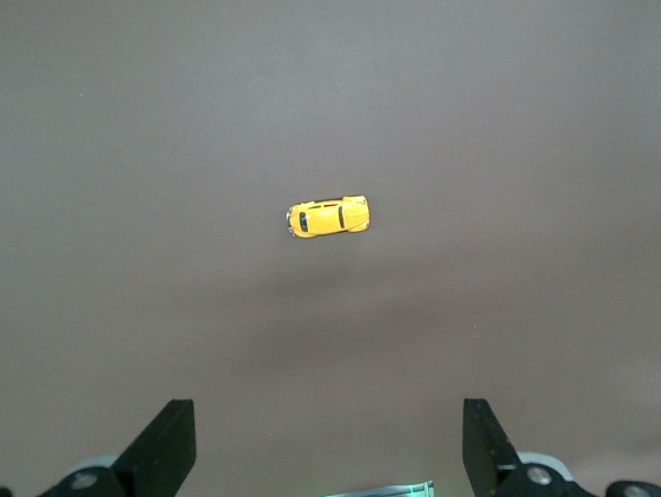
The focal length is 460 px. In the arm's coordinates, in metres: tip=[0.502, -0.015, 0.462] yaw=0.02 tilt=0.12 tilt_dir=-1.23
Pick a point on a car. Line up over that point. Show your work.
Car: at (328, 217)
Spot straight below the gripper: (337, 212)
Offset right in the picture ≈ -0.011 m
Offset up in the picture ≈ -0.006 m
Picture right, in the arm's axes = (cos(yaw), sin(yaw)) = (cos(0.02), sin(0.02)) = (1.000, 0.020)
Picture up, in the arm's axes = (-sin(yaw), cos(yaw)) = (-0.020, 1.000)
Move = offset right × picture right + offset up × picture up = -0.011 × (1.000, 0.020) + (-0.006) × (-0.020, 1.000) = (-0.011, -0.006) m
Goal = tip + move = (0.502, -0.015) + (-0.011, -0.006) = (0.491, -0.021) m
Length of the move = √((-0.011)² + (-0.006)²) = 0.013 m
Lined up already (within 0.02 m)? 0.013 < 0.02, so yes
